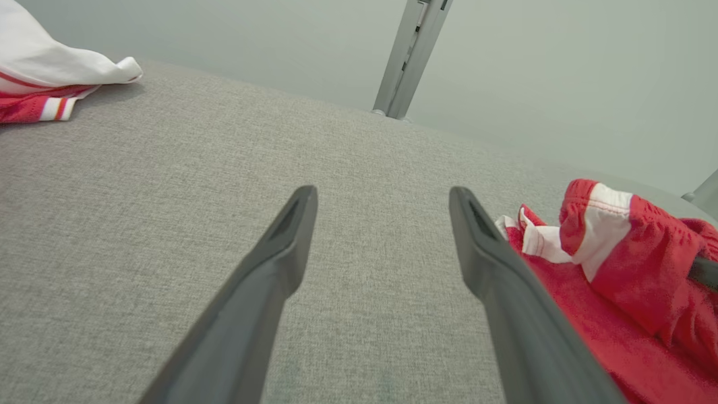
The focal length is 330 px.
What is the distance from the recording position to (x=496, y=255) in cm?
7.8

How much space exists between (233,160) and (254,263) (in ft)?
0.631

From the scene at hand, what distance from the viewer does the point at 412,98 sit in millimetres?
687

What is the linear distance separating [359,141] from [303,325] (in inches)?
7.64

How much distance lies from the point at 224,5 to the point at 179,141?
0.432m

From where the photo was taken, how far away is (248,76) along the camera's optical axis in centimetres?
63.4

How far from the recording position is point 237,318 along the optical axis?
65mm

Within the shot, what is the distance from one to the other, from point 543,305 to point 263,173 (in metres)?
0.214

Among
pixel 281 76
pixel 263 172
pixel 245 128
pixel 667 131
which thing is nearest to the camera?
pixel 263 172

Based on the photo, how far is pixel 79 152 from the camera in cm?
21.5

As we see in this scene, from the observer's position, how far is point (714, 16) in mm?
584

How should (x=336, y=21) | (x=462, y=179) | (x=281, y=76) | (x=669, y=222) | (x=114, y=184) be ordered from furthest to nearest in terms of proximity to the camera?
(x=281, y=76) → (x=336, y=21) → (x=462, y=179) → (x=114, y=184) → (x=669, y=222)

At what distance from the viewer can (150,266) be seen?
0.569 ft

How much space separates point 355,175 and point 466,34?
489 millimetres

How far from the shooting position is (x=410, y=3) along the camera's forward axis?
0.560 m

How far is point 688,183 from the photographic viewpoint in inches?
35.31

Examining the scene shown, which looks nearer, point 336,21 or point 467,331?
point 467,331

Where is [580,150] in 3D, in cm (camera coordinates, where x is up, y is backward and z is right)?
(13.1, -79.7, 56.3)

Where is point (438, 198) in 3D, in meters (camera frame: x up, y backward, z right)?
(0.003, -0.282, 0.069)

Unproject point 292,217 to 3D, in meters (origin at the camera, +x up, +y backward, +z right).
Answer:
(-0.004, -0.092, -0.018)

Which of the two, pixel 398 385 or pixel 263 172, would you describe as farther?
pixel 263 172

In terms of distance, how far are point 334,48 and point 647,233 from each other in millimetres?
572

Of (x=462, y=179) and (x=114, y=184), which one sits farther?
(x=462, y=179)
